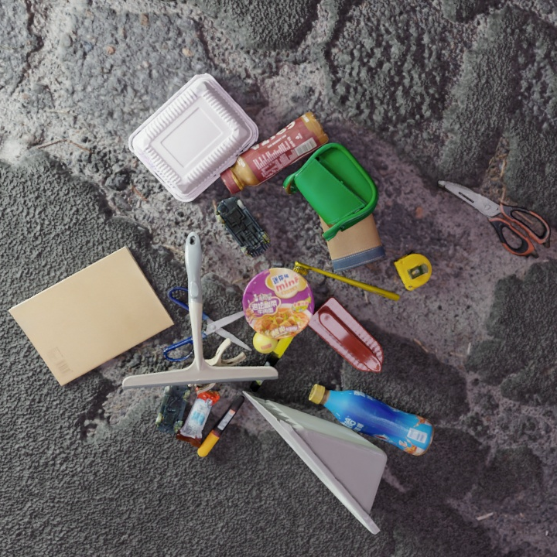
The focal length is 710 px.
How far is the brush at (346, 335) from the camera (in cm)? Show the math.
Edge pixels: (317, 309), (380, 371)
Actual size across the view ≈ 14.7 cm
Size in pixels = √((380 − 317)² + (371 − 309)²) = 88 px
Distance = focal length × actual size / size in pixels = 710 × 14.7 / 88 = 118.6 cm
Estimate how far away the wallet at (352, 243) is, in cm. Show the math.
Edge pixels: (328, 252), (379, 235)
Actual size across the view ≈ 8.6 cm
Size in pixels = √((379 − 328)² + (252 − 235)²) = 54 px
Distance = focal length × actual size / size in pixels = 710 × 8.6 / 54 = 113.1 cm
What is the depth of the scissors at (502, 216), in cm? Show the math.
Edge pixels: (440, 186), (549, 227)
Actual size across the view ≈ 19.6 cm
Size in pixels = √((549 − 440)² + (227 − 186)²) = 116 px
Distance = focal length × actual size / size in pixels = 710 × 19.6 / 116 = 120.0 cm
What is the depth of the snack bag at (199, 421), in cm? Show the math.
Edge pixels: (209, 389), (187, 442)
Actual size across the view ≈ 9.5 cm
Size in pixels = √((209 − 187)² + (442 − 389)²) = 57 px
Distance = focal length × actual size / size in pixels = 710 × 9.5 / 57 = 118.3 cm
